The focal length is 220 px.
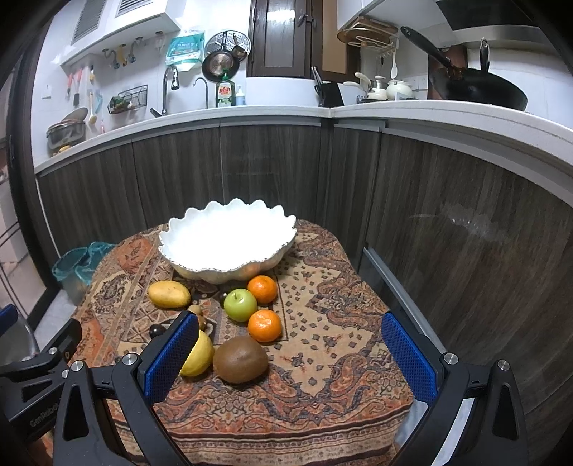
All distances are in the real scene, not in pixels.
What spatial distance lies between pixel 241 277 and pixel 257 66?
1394 mm

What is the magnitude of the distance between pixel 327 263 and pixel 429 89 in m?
1.078

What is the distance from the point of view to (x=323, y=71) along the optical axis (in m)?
1.138

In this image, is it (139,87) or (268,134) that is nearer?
(268,134)

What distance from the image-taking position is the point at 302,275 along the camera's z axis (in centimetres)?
40.8

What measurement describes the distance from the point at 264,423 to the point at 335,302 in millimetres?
219

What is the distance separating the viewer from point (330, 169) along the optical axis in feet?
2.808

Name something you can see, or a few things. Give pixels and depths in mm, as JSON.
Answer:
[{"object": "empty white bowl", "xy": [229, 247], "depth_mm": 480}, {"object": "kiwi", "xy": [240, 359], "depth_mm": 212}]

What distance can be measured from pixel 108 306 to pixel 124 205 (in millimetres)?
746

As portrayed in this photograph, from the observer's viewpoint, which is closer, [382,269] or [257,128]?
[382,269]

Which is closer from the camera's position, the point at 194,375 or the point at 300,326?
the point at 194,375

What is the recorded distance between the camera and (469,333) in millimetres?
243

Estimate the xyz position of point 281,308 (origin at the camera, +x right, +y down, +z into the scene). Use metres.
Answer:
(-0.014, 0.095, 0.336)

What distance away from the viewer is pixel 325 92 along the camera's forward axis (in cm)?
106.6

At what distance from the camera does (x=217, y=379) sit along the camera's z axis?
22.6cm

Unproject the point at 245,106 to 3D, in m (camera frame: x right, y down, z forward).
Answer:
(-0.167, -0.521, 0.689)

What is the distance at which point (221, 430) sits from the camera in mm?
167

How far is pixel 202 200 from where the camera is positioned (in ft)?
2.867
